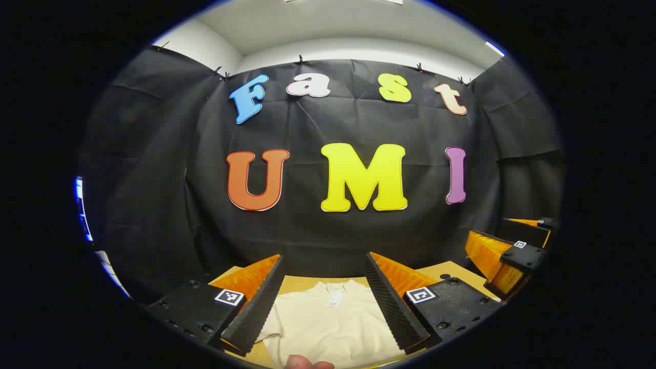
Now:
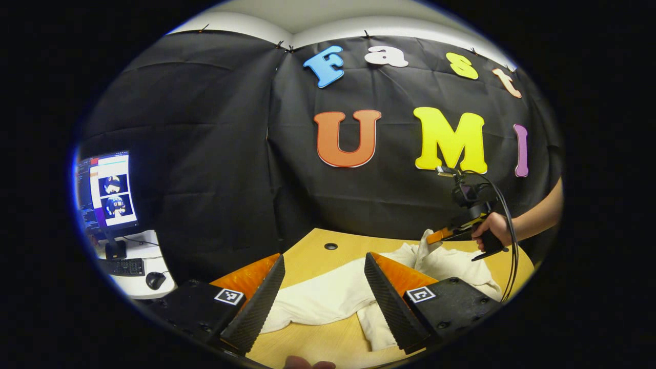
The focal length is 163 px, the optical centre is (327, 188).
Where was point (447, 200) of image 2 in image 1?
[360, 240]
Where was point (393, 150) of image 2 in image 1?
[301, 191]
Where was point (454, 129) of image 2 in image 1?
[366, 165]
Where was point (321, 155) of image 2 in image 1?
[231, 197]
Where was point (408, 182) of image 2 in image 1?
[317, 224]
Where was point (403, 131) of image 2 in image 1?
[310, 172]
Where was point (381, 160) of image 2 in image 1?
[289, 202]
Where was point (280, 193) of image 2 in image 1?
[199, 233]
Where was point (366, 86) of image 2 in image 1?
[280, 122]
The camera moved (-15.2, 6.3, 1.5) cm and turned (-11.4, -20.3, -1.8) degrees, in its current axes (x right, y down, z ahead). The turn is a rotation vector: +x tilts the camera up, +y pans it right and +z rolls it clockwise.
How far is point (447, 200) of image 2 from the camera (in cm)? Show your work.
Match in image 1: (360, 240)
Lens distortion: too large to triangulate
Depth by eye ≈ 53.1 cm
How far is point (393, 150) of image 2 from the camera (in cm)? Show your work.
Match in image 1: (301, 191)
Lens distortion: too large to triangulate
Depth by eye ≈ 60.6 cm
